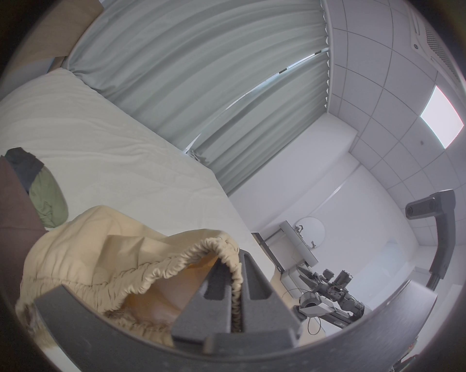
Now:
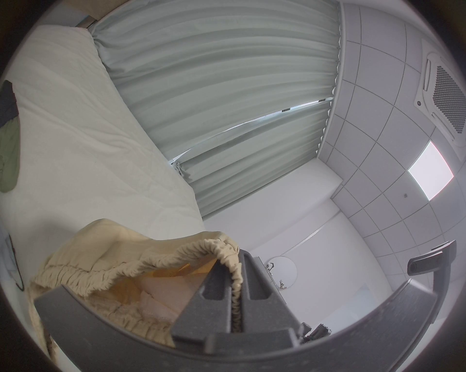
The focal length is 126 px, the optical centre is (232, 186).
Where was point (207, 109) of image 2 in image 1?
[204, 93]
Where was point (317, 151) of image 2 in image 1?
[325, 105]
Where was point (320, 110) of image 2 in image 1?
[319, 63]
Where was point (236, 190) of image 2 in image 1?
[252, 162]
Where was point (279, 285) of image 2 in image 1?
[311, 245]
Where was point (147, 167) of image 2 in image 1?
[167, 162]
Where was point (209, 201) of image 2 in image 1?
[230, 177]
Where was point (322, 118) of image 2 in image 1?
[323, 70]
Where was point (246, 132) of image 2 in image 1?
[248, 103]
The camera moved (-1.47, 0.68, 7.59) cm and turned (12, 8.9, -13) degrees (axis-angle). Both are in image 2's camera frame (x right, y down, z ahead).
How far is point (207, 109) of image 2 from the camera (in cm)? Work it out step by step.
In image 1: (204, 93)
Lens distortion: too large to triangulate
Depth by eye ≈ 100.9 cm
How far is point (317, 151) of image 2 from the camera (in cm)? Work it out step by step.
In image 1: (325, 105)
Lens distortion: too large to triangulate
Depth by eye ≈ 237.3 cm
